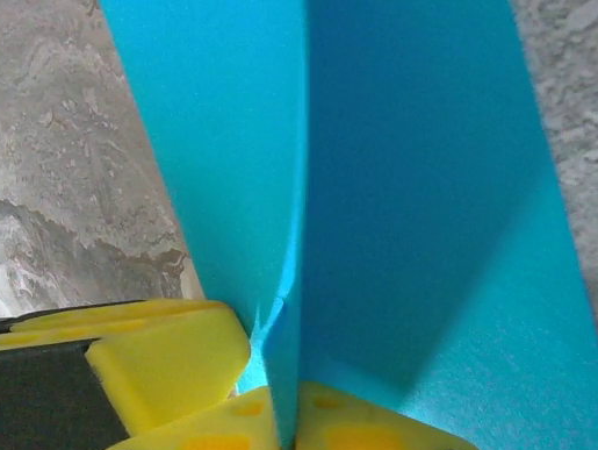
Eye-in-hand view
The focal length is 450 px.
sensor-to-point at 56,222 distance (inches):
8.1
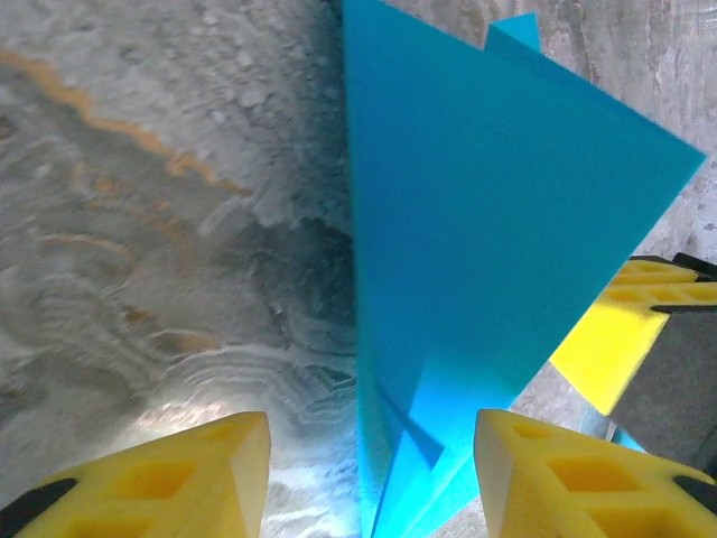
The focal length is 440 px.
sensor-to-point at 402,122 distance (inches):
4.2
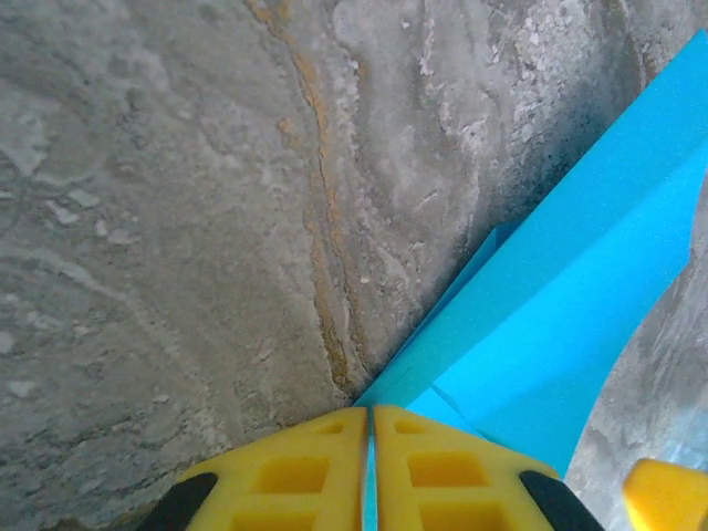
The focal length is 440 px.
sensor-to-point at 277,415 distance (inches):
3.1
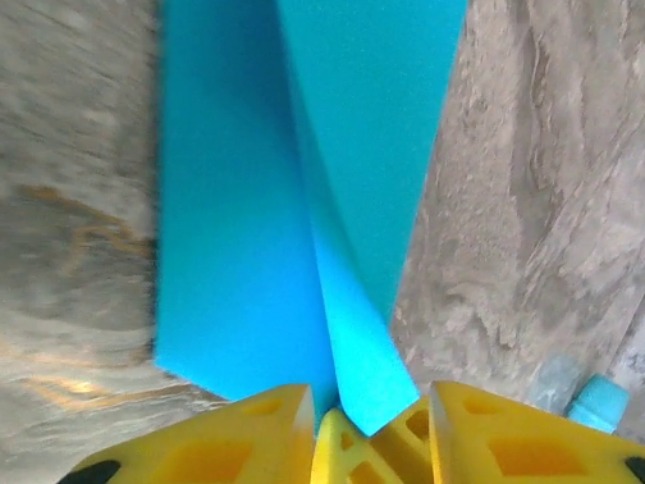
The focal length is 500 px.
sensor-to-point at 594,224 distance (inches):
13.4
